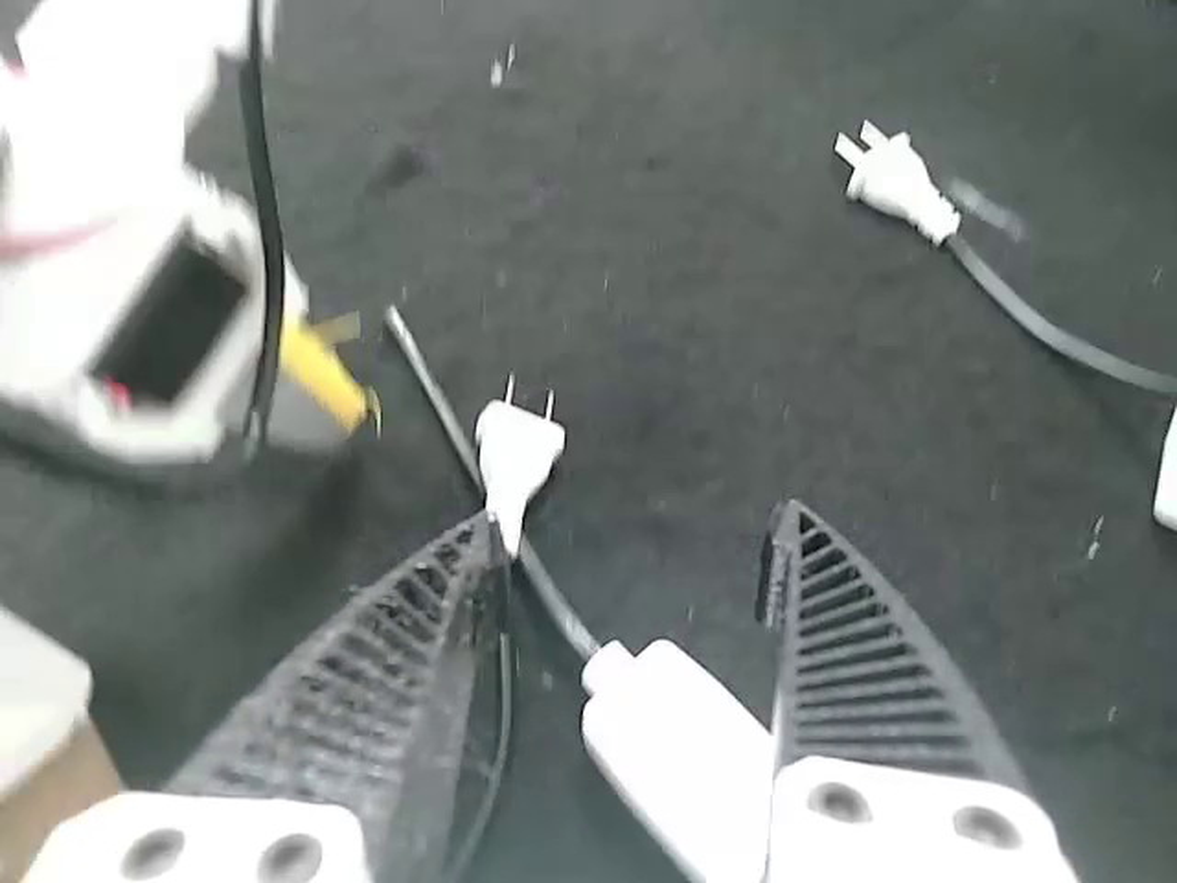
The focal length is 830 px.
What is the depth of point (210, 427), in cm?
16.5
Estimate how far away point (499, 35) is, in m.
0.36
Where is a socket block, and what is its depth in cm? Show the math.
Position in the image: (679, 745)
Edges: (631, 806), (745, 708)
Span in pixels = √((745 - 631)² + (806 - 708)²) = 150 px
Actual span ≈ 3.3 cm
Depth = focal length × actual span / span in pixels = 830 × 3.3 / 150 = 18.3 cm
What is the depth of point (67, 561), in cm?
22.4
